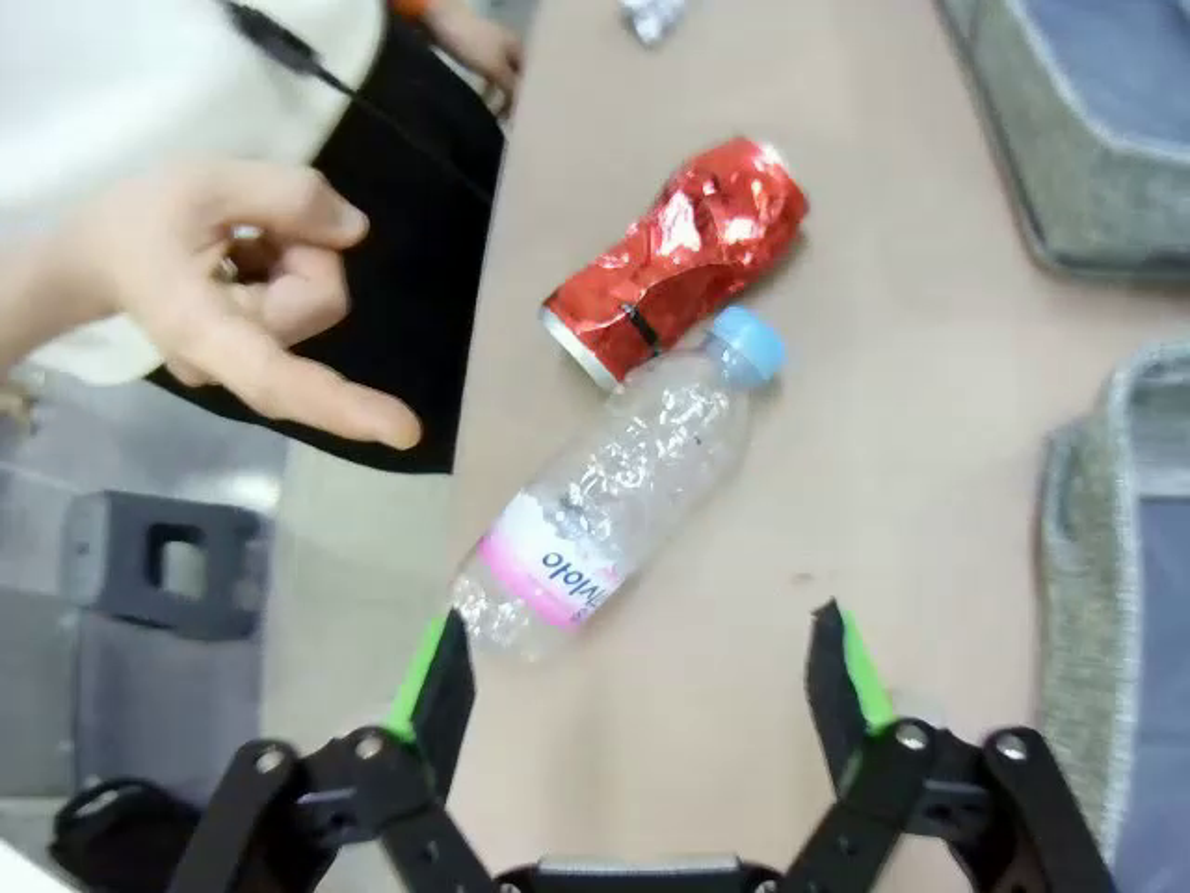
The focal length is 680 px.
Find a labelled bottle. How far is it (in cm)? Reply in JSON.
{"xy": [623, 484], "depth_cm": 25.8}
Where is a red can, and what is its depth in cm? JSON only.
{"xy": [679, 252], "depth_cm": 27.8}
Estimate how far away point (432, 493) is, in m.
1.421
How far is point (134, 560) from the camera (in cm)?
125.3
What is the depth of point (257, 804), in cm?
7.9
